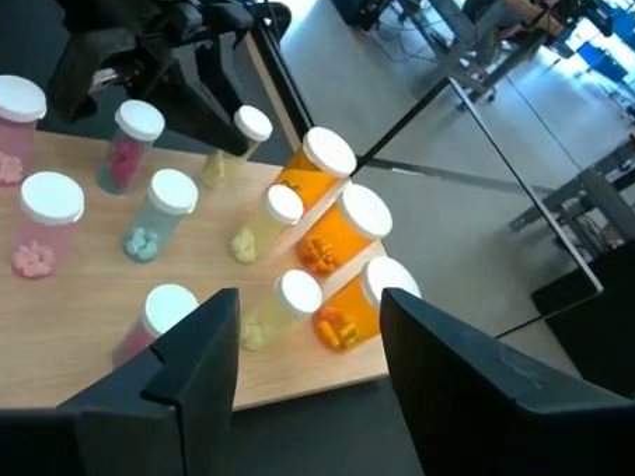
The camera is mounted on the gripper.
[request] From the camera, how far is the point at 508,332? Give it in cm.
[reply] 187.5 centimeters.
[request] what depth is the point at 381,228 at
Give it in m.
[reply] 0.331 meters.
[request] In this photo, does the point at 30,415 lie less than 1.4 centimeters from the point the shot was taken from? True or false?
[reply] False.
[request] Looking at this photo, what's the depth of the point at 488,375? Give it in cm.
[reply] 7.0 centimeters.
